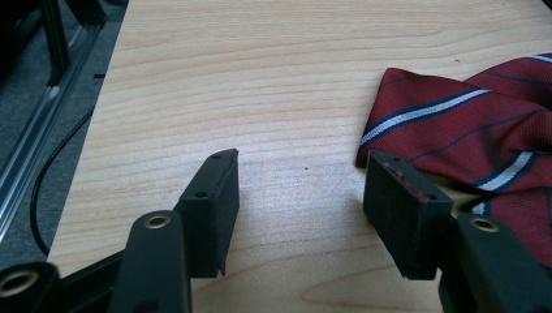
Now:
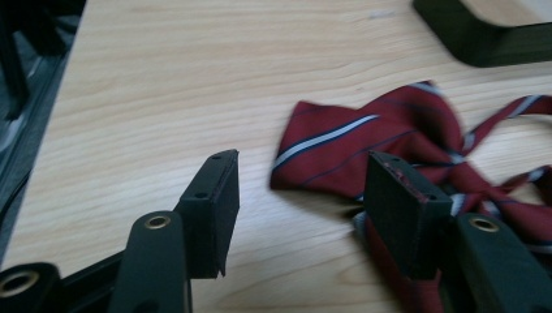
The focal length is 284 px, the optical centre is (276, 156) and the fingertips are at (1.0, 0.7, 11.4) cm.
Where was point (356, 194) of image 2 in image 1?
[476, 180]
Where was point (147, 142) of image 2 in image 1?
[213, 102]
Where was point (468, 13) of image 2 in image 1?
out of view
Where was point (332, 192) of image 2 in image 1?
[444, 175]
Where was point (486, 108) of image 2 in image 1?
out of view
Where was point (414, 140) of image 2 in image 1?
[543, 121]
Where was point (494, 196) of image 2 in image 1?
out of view
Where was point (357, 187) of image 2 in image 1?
[478, 171]
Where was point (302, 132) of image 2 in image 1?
[396, 104]
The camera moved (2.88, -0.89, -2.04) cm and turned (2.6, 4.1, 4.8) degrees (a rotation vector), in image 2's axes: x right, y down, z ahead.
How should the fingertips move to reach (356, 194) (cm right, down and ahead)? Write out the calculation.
Match in image 1: (476, 180)
Lens distortion: small
Without the rotation = (476, 180) rotated by (-2.6, -4.1, -4.8) degrees = (449, 176)
Disparity in x = 449 - 356 = 93 px
Pixels from centre = 449 - 276 = 173 px
Depth = (focal length * move right - pixels from centre * move ahead) / disparity = (284 * 2.88 - 173 * (-2.04)) / 93 = (817.92 - (-352.92)) / 93 = 1170.84 / 93 = 12.6 cm
Right of the camera = (x - centre x) * depth / focal length = (356 - 276) * 12.6 / 284 = 3.5 cm
Down from the camera = (y - centre y) * depth / focal length = (194 - 156) * 12.6 / 284 = 1.7 cm
Offset = (right, down, depth) - fingertips = (3.5, 1.7, 12.6) - (1.0, 0.7, 11.4) = (2.5, 1.0, 1.2) cm
If I closed now, would that point be between the fingertips? maybe
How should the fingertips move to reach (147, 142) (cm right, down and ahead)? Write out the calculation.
Match in image 1: (213, 102)
Lens distortion: small
Without the rotation = (213, 102) rotated by (-2.6, -4.1, -4.8) degrees = (188, 121)
Disparity in x = 188 - 147 = 41 px
Pixels from centre = 188 - 276 = -88 px
Depth = (focal length * move right - pixels from centre * move ahead) / disparity = (284 * 2.88 - (-88) * (-2.04)) / 41 = (817.92 - 179.52) / 41 = 638.4 / 41 = 15.6 cm
Right of the camera = (x - centre x) * depth / focal length = (147 - 276) * 15.6 / 284 = -7.1 cm
Down from the camera = (y - centre y) * depth / focal length = (142 - 156) * 15.6 / 284 = -0.8 cm
Offset = (right, down, depth) - fingertips = (-7.1, -0.8, 15.6) - (1.0, 0.7, 11.4) = (-8.1, -1.5, 4.2) cm
If I closed now, would that point be between the fingertips? no
